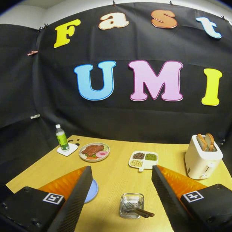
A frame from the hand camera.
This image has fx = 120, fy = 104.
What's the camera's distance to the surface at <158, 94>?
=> 77.6 cm
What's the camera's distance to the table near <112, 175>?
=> 53.5 cm
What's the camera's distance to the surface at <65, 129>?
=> 111.9 cm
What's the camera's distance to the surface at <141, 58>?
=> 73.1 cm
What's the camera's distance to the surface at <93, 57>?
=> 82.1 cm
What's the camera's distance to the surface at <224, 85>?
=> 60.5 cm
